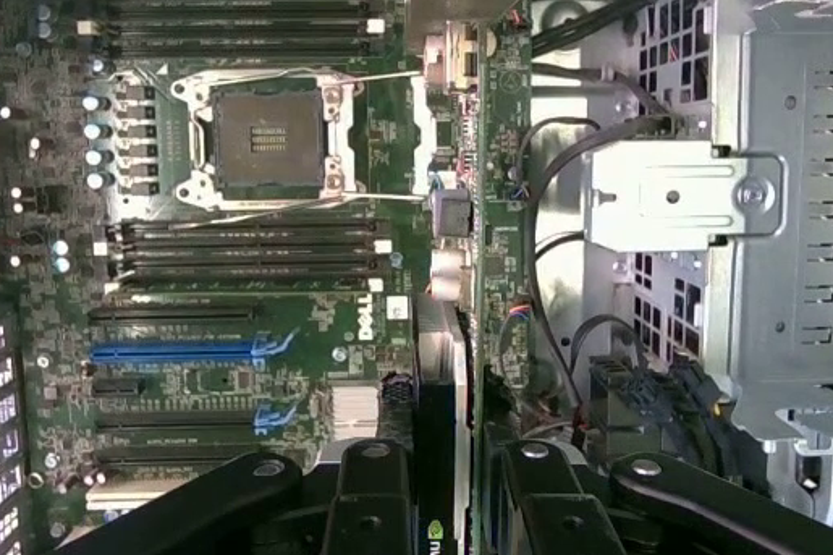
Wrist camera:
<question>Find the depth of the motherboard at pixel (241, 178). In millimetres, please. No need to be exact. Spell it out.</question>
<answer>Three hundred forty-five millimetres.</answer>
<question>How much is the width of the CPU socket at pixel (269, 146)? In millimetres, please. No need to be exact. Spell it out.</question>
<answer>Eighty-five millimetres.</answer>
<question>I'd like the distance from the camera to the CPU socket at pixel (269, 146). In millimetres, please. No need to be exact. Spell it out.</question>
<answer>Three hundred forty-three millimetres.</answer>
